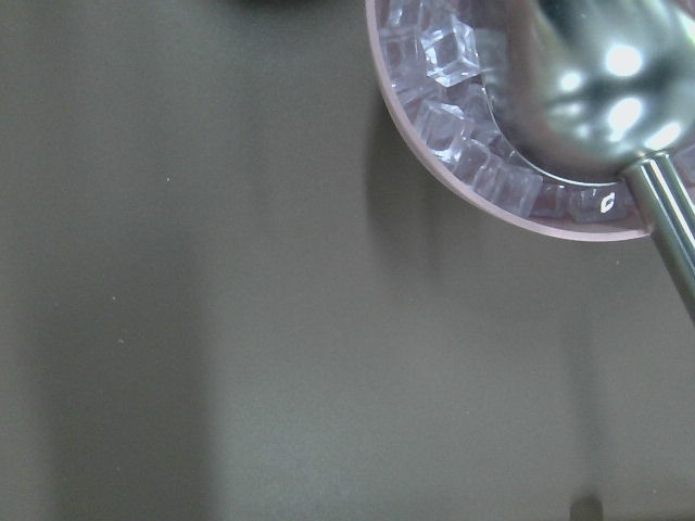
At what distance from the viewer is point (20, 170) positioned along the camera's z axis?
28.3 centimetres

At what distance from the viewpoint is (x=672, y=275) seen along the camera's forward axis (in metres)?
0.201

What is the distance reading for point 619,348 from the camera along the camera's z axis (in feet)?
1.041

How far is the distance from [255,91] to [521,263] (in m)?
0.191

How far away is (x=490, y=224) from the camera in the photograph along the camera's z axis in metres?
0.308

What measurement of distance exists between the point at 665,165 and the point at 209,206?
0.228 metres

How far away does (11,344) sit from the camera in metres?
0.284

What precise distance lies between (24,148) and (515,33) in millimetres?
267

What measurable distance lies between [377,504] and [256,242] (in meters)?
0.174

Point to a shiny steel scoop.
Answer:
(586, 77)

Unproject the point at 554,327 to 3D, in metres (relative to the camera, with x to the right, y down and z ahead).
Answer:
(0.128, 0.043, 0.313)

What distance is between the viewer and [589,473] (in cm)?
31.7

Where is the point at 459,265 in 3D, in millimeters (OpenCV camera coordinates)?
(68, 4, 307)

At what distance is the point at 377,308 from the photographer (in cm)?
30.3

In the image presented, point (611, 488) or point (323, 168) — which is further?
point (611, 488)

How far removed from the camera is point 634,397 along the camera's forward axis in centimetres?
31.9

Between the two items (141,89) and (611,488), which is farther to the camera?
(611,488)
